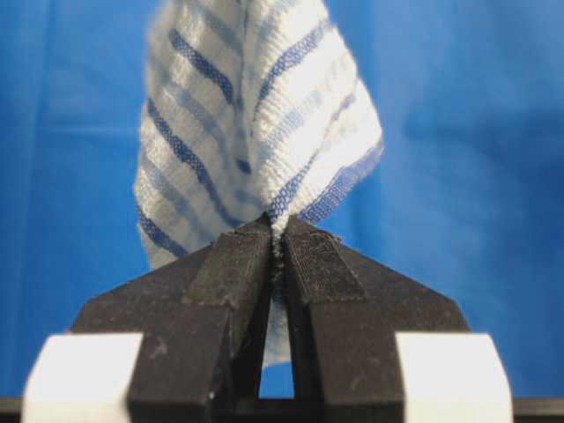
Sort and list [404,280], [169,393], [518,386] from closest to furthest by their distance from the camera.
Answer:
[169,393]
[404,280]
[518,386]

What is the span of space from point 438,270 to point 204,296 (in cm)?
42.4

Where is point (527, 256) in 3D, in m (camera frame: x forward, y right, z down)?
(0.494, 0.226, 0.044)

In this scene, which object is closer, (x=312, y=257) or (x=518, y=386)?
(x=312, y=257)

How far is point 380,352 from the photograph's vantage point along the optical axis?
0.085 meters

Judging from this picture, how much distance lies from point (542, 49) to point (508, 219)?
188 mm

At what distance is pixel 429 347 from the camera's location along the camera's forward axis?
7.8 cm

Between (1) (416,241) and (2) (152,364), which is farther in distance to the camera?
(1) (416,241)

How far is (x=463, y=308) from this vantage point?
1.567 feet

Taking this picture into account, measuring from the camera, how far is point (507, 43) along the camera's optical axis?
563 millimetres

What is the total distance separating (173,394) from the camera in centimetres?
7.2

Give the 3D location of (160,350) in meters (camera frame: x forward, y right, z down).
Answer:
(0.082, -0.016, 0.021)

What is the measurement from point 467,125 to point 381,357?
1.609 feet

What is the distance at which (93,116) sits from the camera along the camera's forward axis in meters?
0.518

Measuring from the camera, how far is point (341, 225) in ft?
1.638

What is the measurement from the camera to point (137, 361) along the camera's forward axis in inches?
3.02

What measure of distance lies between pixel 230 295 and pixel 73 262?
0.409m

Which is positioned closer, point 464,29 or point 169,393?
point 169,393

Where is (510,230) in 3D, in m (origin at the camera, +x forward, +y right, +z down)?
(0.502, 0.214, 0.021)

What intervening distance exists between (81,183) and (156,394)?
0.454 metres

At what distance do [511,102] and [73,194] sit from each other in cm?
41.9

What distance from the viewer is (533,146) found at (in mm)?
528

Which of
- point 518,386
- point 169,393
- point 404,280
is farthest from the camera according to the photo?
point 518,386
